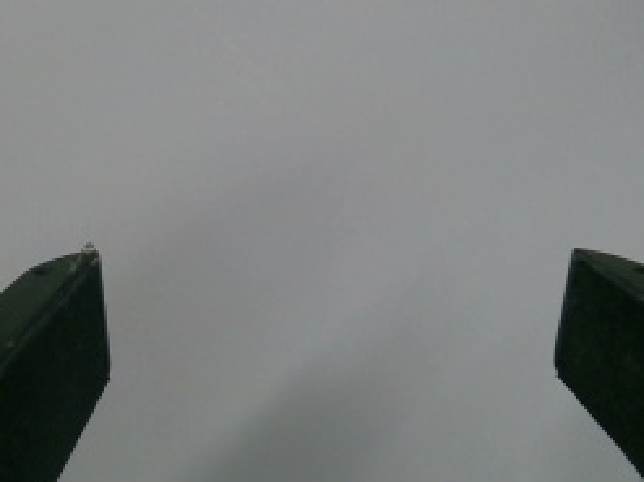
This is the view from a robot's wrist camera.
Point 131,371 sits 152 mm from the camera.
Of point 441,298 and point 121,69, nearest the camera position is point 441,298.
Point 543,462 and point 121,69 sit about 207 mm from each other.
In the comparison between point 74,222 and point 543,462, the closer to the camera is point 543,462.
